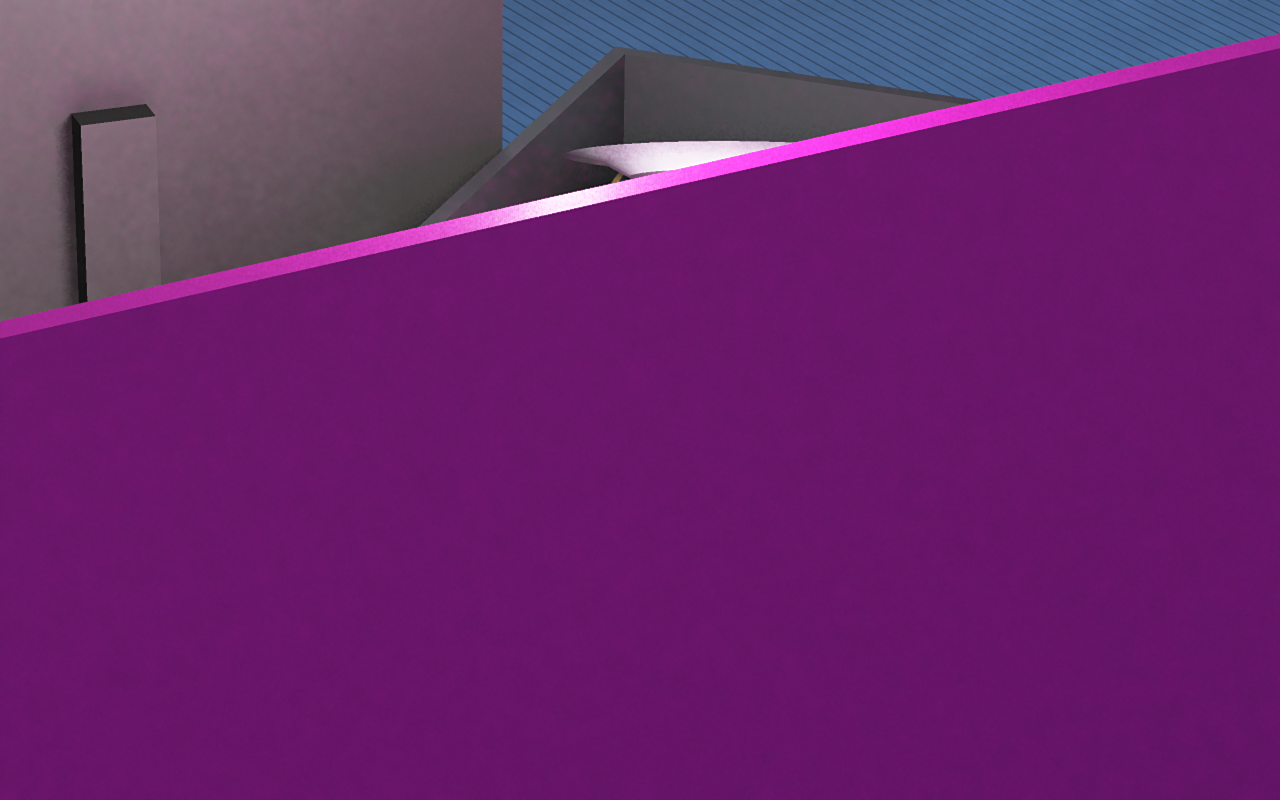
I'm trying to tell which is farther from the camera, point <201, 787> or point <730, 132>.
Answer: Point <730, 132>
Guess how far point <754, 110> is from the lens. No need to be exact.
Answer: 12 feet
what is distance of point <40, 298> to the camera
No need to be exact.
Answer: 11 feet
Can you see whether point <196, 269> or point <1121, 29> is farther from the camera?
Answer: Point <1121, 29>
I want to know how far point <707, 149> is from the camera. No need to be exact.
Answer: 11 feet
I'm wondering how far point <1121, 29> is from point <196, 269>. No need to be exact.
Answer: 11 feet
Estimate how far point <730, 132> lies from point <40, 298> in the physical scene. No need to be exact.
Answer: 2 feet
